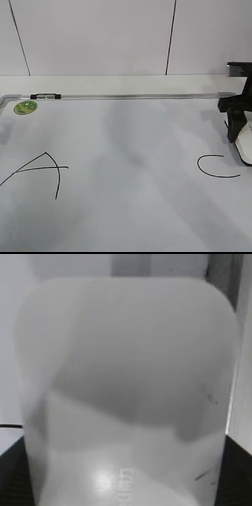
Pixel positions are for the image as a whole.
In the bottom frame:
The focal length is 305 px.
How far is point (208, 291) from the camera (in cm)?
7.7
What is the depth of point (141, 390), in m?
0.09
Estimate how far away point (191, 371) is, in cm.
8.3
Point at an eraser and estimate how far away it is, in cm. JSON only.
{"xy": [125, 399], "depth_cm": 8.6}
